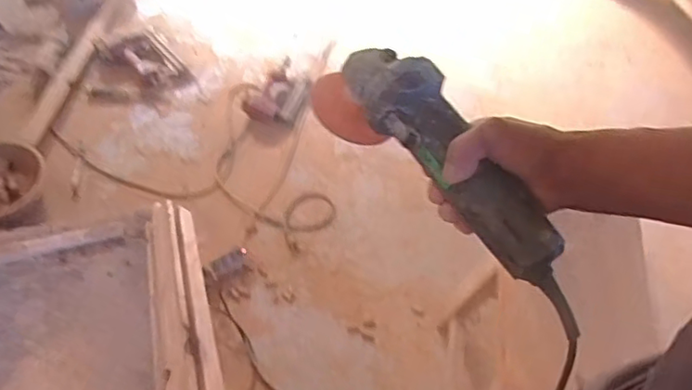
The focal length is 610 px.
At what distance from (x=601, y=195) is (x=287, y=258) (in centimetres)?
122.4

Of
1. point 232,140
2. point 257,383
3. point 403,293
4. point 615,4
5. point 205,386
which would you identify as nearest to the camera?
point 205,386

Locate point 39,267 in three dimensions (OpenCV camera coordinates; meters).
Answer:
(-0.392, 0.093, 0.778)

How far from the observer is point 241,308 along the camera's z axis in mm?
1523

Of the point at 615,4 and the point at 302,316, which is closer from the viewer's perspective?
the point at 302,316

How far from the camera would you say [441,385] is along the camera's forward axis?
140.5 cm

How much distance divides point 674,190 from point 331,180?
1.376 metres

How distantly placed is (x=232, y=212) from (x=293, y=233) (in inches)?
7.09

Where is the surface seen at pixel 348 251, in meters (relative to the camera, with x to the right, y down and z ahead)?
(0.007, 0.158, 1.711)

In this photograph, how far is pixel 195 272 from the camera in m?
0.683

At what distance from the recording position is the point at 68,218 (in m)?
1.679

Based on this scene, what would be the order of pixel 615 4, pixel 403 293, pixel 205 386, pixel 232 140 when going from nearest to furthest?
1. pixel 205 386
2. pixel 403 293
3. pixel 232 140
4. pixel 615 4

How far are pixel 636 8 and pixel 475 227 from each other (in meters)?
2.123

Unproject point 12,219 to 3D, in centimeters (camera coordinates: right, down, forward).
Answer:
(-85.5, 6.3, 156.0)

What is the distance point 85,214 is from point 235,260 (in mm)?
462

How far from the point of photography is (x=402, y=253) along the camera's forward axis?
170.3cm

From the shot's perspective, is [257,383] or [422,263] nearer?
[257,383]

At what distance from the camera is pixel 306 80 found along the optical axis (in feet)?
6.784

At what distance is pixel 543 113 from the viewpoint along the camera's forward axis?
2245 millimetres

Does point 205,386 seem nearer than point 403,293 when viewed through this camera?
Yes

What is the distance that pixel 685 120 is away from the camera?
2162 millimetres

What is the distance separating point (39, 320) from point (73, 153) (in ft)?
3.792

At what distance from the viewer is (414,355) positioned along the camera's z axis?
58.01 inches
